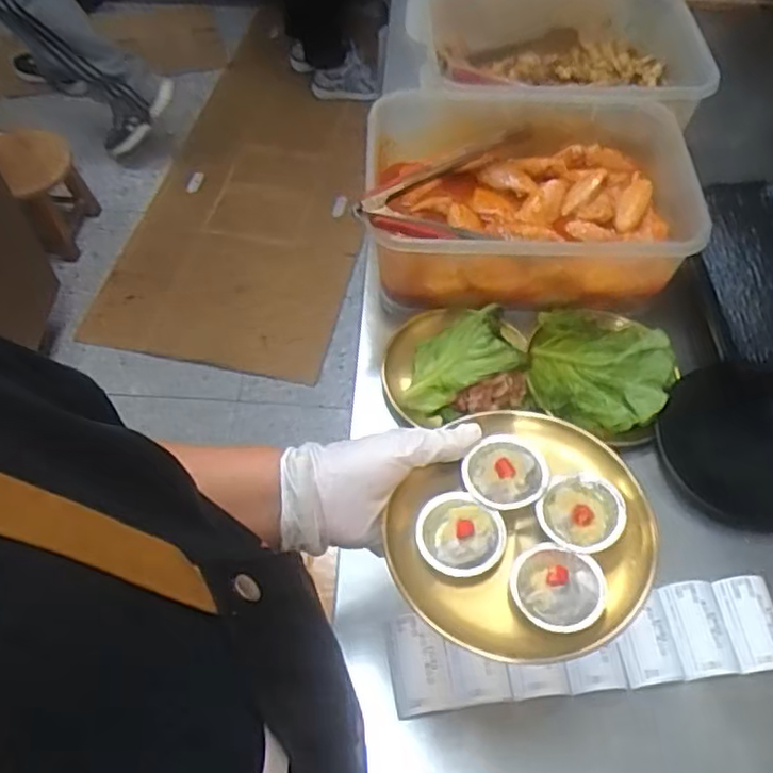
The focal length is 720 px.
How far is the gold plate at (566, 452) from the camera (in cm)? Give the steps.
Opposite edges: (383, 536), (657, 536)
Physical span: about 17.1 cm
Apparent span = 657 - 383 = 274 px
Depth = focal length * physical span / apparent span = 720 * 17.1 / 274 = 44.9 cm
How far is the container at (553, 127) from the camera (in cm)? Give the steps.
Opposite edges: (369, 228), (711, 228)
Physical span: about 39.3 cm
Apparent span = 711 - 369 = 342 px
Depth = focal length * physical span / apparent span = 720 * 39.3 / 342 = 82.7 cm
